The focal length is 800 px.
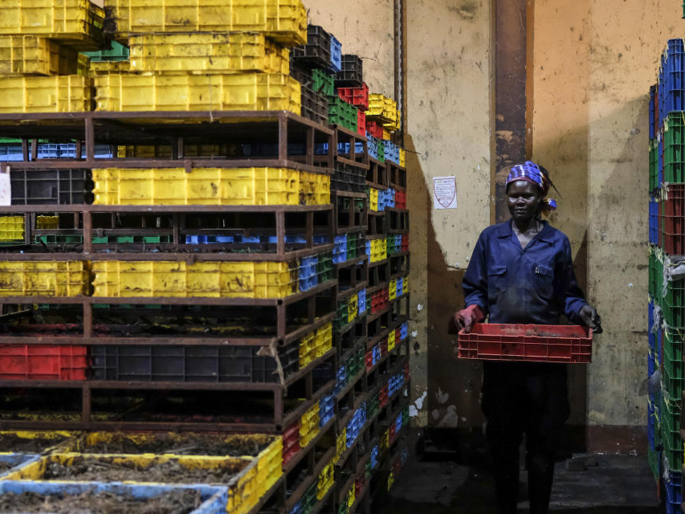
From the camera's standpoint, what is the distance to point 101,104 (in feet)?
15.5

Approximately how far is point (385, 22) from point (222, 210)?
596 centimetres

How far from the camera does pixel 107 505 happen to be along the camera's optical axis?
3673mm

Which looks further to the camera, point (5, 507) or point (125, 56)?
point (125, 56)

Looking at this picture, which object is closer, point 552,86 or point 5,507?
point 5,507

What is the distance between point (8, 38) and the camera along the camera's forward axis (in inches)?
195

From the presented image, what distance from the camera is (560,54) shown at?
924cm

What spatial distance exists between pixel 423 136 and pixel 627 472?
4470mm

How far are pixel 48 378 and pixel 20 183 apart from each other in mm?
1184

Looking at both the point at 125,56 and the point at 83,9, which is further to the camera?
the point at 125,56

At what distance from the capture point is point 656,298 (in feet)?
23.2

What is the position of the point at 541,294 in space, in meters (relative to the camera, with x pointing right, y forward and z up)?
(1.51, 6.08, -0.28)

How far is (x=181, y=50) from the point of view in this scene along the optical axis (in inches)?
188

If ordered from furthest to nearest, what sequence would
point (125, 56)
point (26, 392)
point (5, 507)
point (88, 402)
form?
point (125, 56) → point (26, 392) → point (88, 402) → point (5, 507)

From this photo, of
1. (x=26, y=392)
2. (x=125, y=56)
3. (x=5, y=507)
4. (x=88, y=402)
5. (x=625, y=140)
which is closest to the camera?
(x=5, y=507)

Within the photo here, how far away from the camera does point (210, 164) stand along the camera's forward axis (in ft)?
15.0

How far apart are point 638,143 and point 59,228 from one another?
635cm

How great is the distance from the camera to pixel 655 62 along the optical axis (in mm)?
9100

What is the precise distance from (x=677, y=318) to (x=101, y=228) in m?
4.70

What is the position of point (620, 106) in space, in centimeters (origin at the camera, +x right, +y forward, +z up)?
(320, 919, 173)

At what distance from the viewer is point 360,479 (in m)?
6.80

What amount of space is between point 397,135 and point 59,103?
5.50m

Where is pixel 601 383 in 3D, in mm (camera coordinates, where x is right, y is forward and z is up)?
(3029, 9336, -1477)
